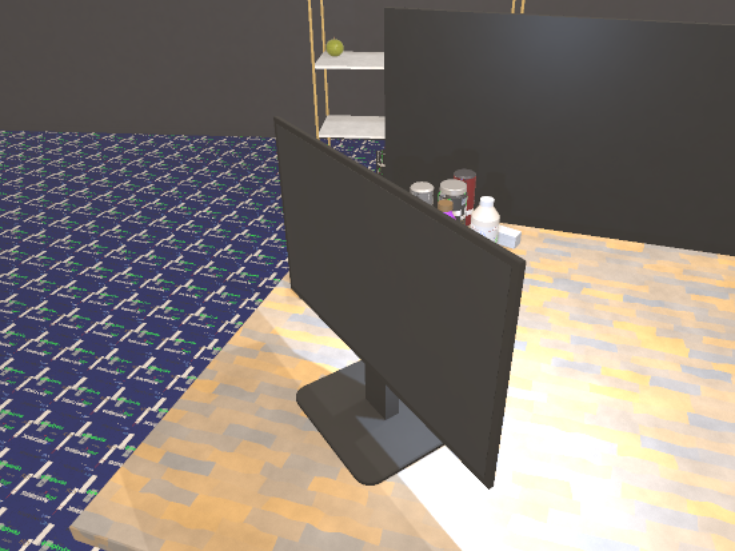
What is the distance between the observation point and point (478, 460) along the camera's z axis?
678 mm

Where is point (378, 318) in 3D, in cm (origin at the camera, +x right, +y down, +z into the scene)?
(1.4, 5.7, 78.0)

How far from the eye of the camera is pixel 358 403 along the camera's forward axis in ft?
3.019

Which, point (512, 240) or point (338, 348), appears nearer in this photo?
point (338, 348)

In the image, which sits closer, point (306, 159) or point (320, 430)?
point (306, 159)

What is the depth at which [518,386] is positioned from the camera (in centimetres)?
95.8

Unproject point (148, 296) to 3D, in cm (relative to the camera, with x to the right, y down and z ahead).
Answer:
(-92.8, 8.9, 251.0)

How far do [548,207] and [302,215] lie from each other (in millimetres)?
1066

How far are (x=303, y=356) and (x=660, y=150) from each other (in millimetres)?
1142

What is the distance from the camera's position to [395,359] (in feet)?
2.543

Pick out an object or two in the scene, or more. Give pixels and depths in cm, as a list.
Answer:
- monitor (398, 315): 73.1 cm

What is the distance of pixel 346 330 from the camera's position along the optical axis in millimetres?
883

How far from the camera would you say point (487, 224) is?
49.15 inches

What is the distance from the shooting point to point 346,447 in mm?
849

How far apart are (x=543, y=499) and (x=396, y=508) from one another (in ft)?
0.643

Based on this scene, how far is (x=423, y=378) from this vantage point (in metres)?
0.726

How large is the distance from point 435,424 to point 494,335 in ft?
0.692
